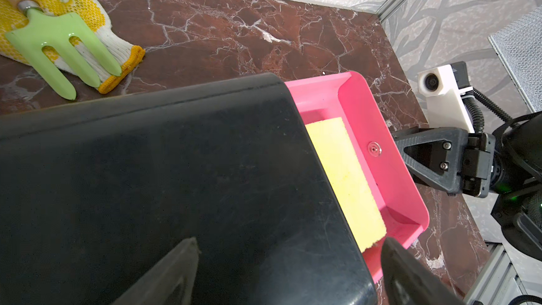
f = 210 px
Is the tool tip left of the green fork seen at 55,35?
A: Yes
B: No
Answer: B: No
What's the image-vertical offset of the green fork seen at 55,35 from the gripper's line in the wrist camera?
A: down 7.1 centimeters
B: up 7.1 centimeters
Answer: B: up 7.1 centimeters
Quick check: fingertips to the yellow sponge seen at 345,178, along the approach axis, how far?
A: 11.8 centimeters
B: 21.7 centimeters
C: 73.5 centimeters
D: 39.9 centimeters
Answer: A: 11.8 centimeters
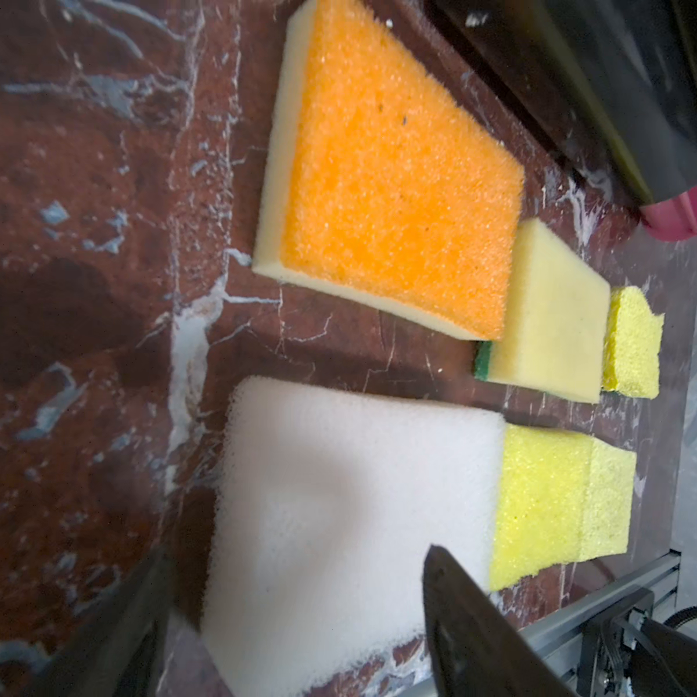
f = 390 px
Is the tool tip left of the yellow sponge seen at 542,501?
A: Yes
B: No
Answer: A: Yes
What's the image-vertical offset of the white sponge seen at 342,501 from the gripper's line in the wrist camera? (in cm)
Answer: Up 0.2 centimeters
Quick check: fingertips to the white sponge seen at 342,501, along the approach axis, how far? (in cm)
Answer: 1.8 centimeters
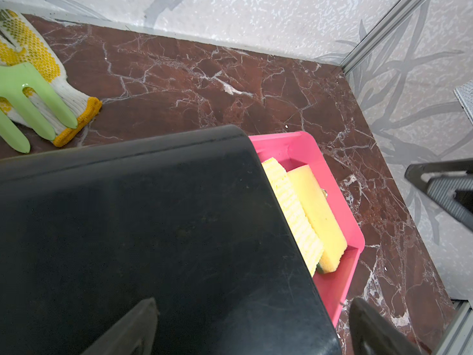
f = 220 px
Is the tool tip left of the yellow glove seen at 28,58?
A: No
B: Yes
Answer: A: No
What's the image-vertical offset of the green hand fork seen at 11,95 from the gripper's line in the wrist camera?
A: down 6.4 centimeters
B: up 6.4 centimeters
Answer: B: up 6.4 centimeters
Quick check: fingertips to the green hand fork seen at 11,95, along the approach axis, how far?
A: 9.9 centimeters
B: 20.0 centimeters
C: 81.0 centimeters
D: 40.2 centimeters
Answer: B: 20.0 centimeters
